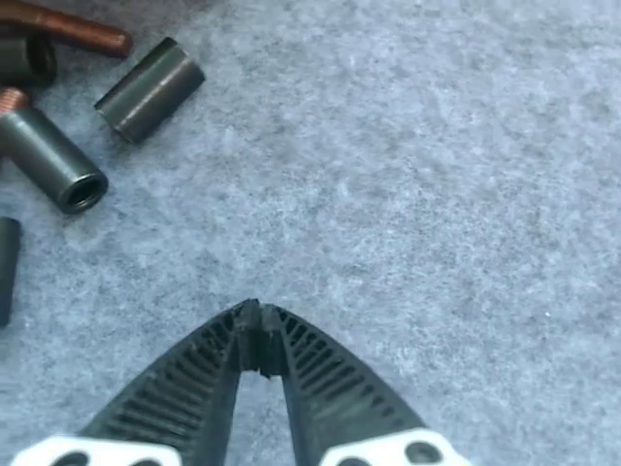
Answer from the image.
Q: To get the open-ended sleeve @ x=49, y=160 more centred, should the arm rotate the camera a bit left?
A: yes
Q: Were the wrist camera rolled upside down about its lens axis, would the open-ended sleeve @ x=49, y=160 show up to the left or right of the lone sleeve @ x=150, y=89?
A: right
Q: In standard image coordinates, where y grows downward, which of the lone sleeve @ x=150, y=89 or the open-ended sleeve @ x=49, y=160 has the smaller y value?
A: the lone sleeve
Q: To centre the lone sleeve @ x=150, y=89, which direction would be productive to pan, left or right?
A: left
